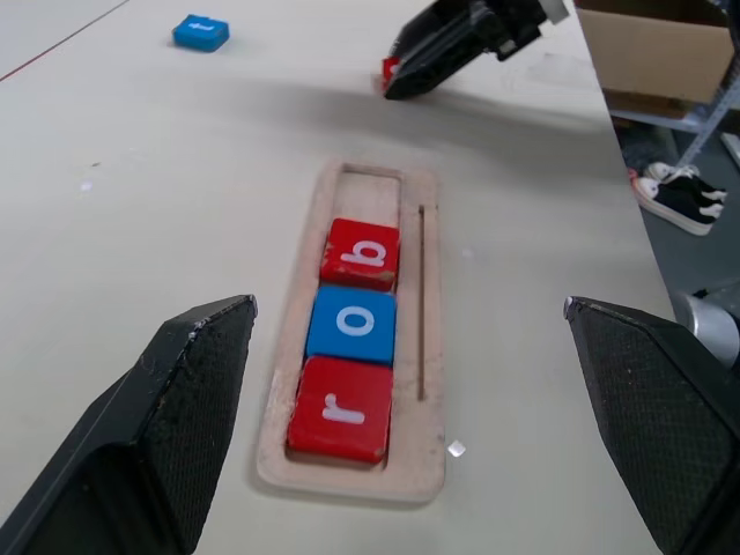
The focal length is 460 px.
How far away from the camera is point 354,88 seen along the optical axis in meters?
0.313

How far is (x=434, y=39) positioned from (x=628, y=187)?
0.152m

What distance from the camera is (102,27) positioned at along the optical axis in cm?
33.9

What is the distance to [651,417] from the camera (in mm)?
73

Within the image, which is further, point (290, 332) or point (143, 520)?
point (290, 332)

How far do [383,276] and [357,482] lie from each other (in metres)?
0.082

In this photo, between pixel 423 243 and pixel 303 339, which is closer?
pixel 303 339

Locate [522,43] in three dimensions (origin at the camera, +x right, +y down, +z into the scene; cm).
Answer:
(9.2, -14.6, 27.6)

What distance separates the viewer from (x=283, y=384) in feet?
0.524

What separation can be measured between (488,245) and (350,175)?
3.22 inches

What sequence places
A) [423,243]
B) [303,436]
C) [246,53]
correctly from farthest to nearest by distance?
[246,53], [423,243], [303,436]

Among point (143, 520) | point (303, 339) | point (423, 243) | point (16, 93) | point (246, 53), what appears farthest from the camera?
point (246, 53)

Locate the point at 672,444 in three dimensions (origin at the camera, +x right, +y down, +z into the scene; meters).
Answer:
(0.045, 0.025, 0.068)

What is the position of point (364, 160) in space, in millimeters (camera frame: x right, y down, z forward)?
(-4, -69, 259)

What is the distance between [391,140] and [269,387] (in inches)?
6.89

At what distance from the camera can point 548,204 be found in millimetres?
252

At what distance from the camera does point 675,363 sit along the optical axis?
0.224 feet

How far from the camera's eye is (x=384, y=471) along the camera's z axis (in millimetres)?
146

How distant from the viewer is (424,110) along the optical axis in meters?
0.303

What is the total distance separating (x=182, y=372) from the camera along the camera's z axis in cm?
6.7

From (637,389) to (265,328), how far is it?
0.134m

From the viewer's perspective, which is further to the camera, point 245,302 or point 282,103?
point 282,103

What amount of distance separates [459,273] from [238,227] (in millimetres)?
106
